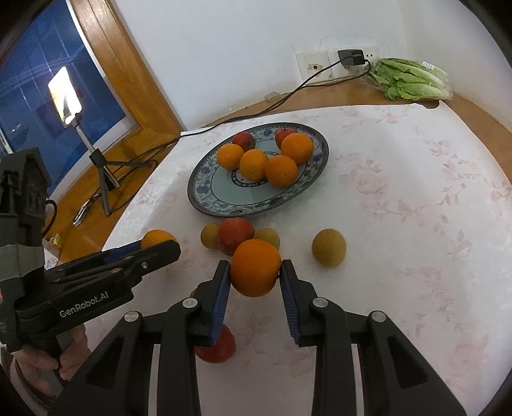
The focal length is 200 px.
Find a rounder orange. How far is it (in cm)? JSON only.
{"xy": [253, 162], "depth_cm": 20.0}
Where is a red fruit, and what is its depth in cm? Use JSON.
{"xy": [224, 348], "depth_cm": 10.1}
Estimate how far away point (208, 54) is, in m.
0.331
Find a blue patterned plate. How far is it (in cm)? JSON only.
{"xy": [221, 192], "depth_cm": 22.7}
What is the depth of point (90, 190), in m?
0.473
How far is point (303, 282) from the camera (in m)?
0.094
